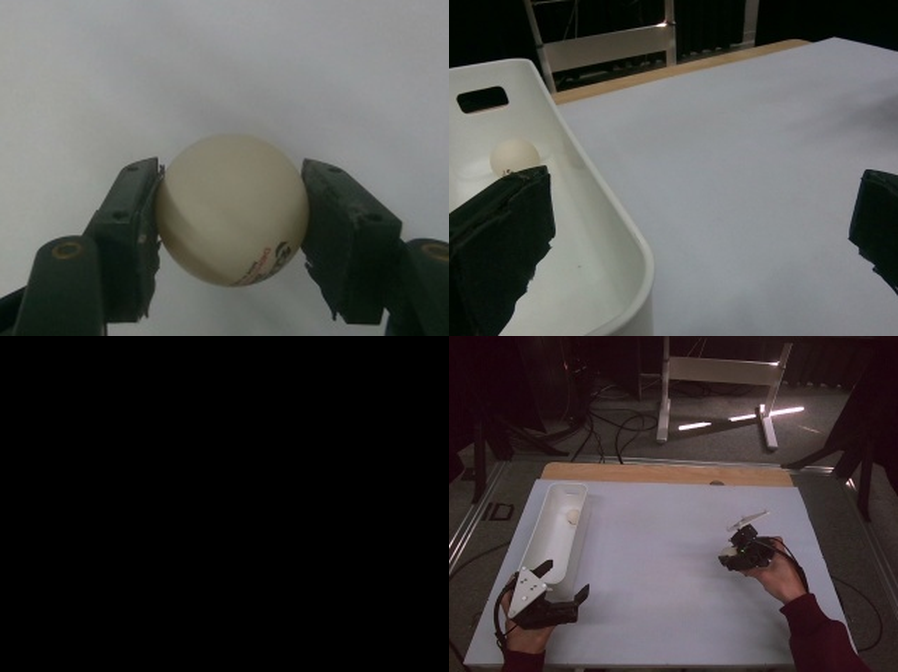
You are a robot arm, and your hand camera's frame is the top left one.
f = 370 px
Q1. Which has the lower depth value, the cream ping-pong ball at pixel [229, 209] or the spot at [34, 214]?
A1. cream ping-pong ball at pixel [229, 209]

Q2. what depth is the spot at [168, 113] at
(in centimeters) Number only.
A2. 18.6

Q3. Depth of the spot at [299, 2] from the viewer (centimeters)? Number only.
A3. 20.8

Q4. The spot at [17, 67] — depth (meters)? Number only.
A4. 0.184

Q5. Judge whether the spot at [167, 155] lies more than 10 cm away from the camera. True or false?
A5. True

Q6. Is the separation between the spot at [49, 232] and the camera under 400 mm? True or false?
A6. True

